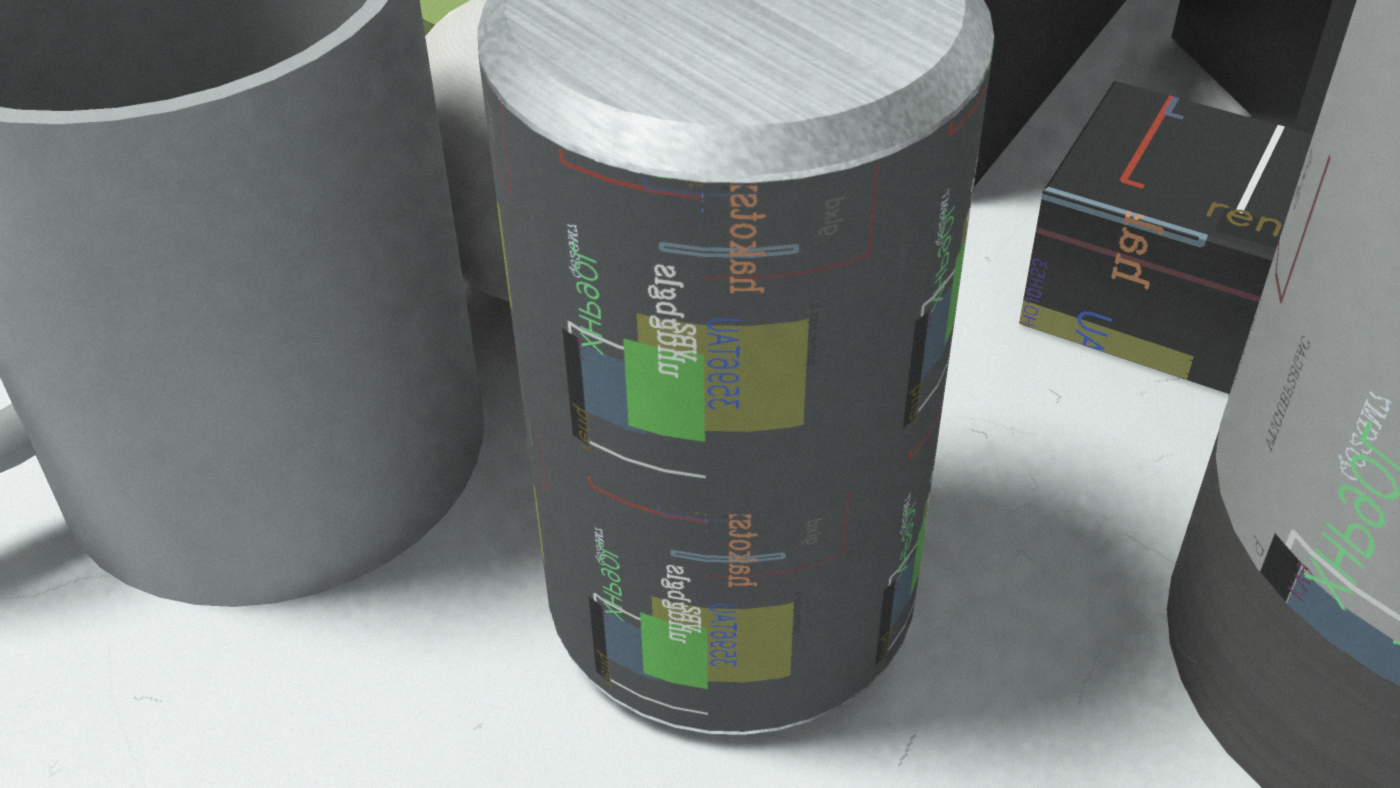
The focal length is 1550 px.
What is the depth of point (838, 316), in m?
0.194
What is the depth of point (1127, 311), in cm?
31.6
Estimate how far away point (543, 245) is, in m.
0.197
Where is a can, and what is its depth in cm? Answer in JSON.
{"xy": [733, 328], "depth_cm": 19.3}
